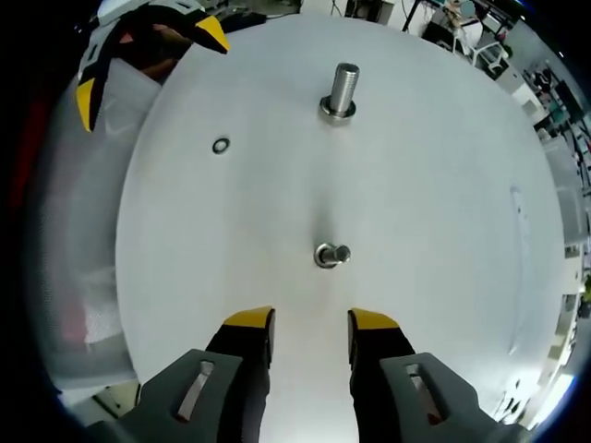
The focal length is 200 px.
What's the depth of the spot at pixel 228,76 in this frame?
Around 19.4 cm.
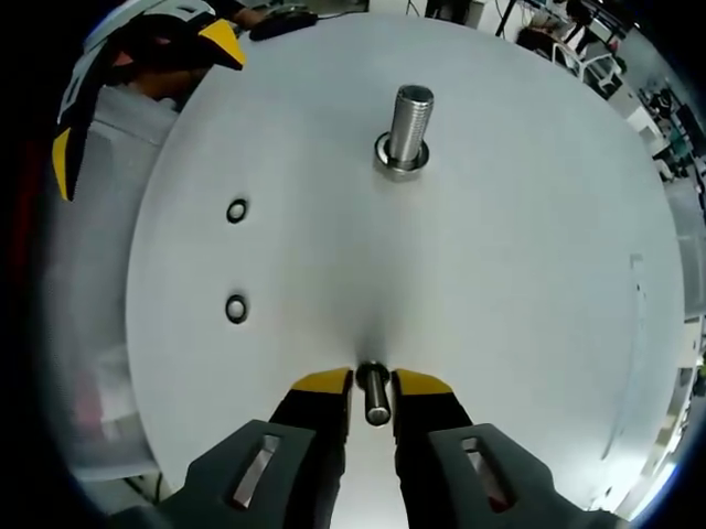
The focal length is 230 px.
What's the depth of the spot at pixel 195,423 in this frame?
Around 11.9 cm.
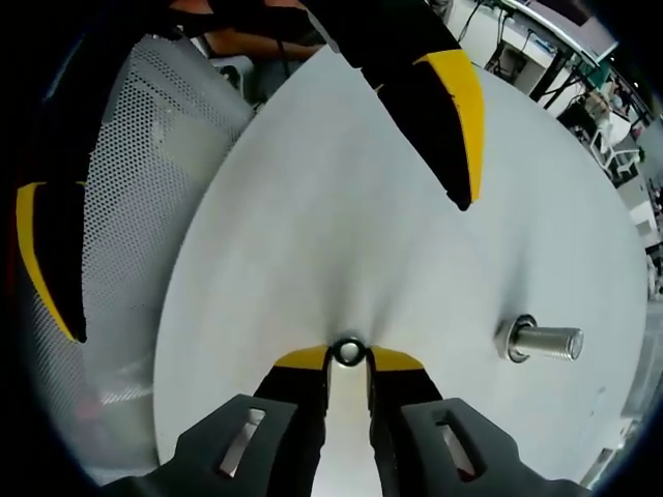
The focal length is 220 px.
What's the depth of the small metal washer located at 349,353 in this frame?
Around 11.9 cm.
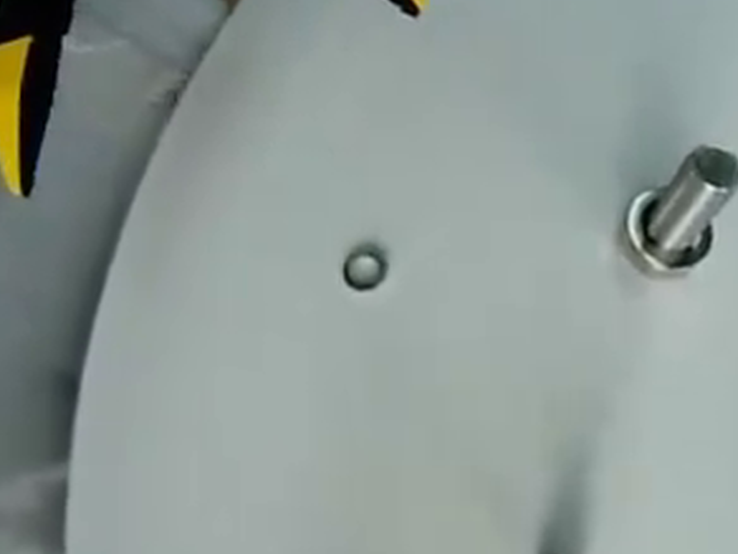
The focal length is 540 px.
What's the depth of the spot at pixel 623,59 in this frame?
Around 23.2 cm.
